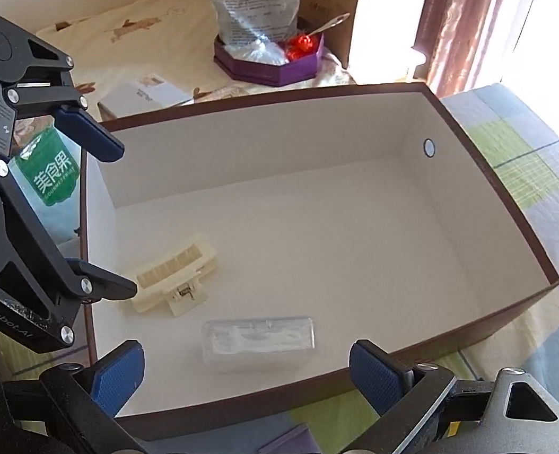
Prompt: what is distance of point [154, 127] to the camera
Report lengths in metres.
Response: About 0.327 m from the camera.

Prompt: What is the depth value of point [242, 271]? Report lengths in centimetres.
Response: I'd estimate 35.7 cm.

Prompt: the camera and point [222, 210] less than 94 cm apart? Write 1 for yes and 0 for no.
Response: 1

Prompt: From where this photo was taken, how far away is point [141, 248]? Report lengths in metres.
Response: It's roughly 0.362 m from the lens.

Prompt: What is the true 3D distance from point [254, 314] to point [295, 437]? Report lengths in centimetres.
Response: Straight line: 10.9 cm.

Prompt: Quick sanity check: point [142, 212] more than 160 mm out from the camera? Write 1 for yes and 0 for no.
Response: 1

